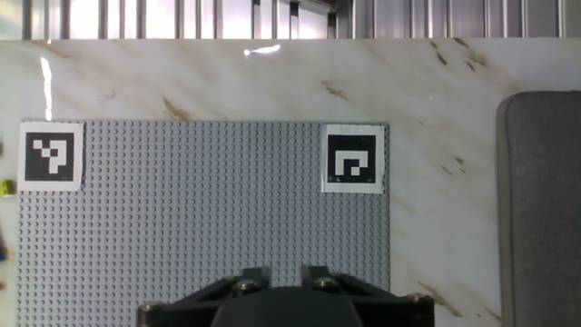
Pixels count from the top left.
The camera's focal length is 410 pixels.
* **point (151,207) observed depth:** 42.5 cm.
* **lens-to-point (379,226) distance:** 42.6 cm.
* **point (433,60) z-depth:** 43.4 cm.
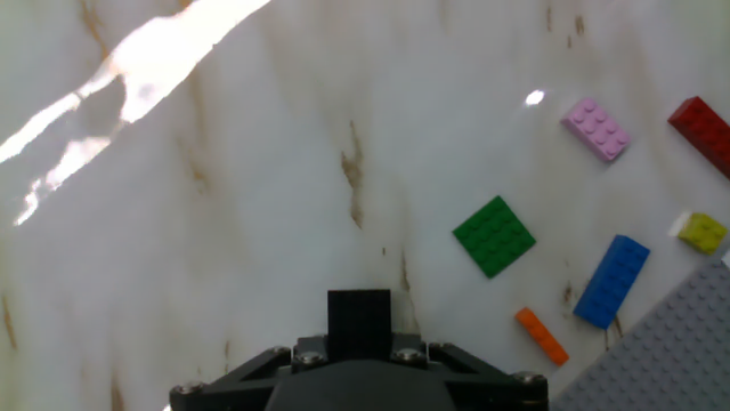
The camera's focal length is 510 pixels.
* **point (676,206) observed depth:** 28.1 cm.
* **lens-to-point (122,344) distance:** 27.0 cm.
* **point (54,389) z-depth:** 26.8 cm.
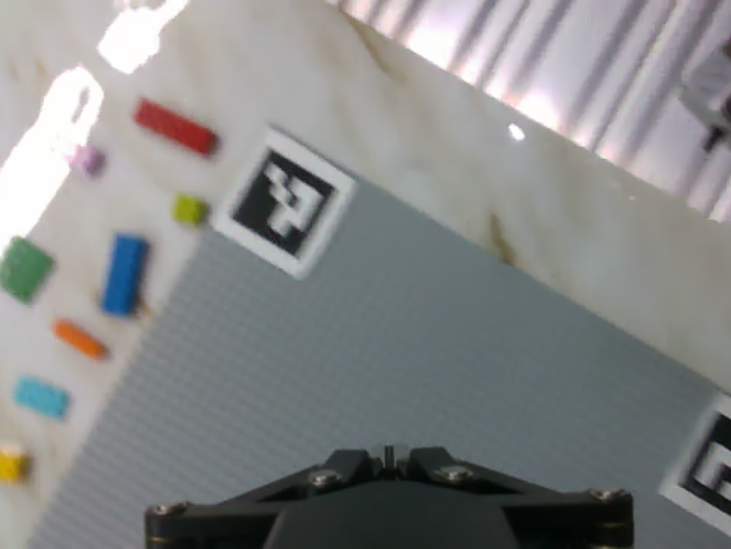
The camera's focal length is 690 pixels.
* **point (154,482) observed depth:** 42.7 cm.
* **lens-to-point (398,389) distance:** 42.0 cm.
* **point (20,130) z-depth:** 44.4 cm.
